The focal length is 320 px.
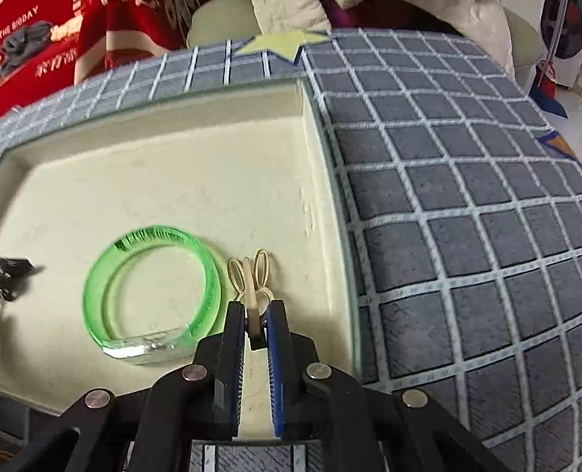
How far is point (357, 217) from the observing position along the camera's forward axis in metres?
0.175

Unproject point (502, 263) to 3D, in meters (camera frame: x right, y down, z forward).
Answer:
(0.124, 0.016, 0.152)

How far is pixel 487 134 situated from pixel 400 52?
0.144 meters

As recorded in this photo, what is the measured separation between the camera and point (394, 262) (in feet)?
0.517

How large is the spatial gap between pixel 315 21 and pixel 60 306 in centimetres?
53.3

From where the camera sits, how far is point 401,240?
164 millimetres

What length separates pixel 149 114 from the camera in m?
0.208

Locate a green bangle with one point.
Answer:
(154,292)

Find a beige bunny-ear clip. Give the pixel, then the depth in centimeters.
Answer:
(254, 282), 14.8 centimeters

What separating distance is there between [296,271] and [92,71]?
88.8cm

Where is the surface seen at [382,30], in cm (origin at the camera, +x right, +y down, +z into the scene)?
(12.3, -25.3, 31.9)

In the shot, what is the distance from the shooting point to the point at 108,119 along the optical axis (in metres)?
0.205

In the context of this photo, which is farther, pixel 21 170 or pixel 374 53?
pixel 374 53

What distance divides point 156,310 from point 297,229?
8.7cm

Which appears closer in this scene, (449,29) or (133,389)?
(133,389)

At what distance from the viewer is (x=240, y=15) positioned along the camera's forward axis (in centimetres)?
52.2

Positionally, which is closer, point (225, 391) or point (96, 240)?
point (225, 391)

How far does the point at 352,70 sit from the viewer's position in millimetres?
263

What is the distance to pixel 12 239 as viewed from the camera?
180 millimetres

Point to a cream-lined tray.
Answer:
[312,139]
